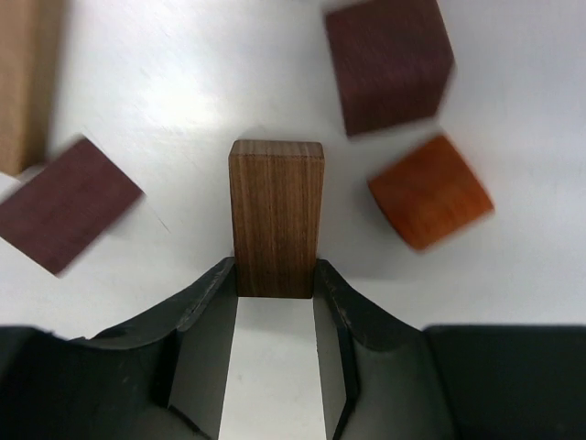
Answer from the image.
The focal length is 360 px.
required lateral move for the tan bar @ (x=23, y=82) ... Left
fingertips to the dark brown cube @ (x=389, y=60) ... 3.5 inches
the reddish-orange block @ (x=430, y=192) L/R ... Right
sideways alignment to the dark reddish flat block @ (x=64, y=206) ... Left: 2.8 inches
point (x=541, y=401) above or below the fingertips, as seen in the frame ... Below
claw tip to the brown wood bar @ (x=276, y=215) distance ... 1.3 inches
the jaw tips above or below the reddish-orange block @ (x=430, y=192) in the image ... Below
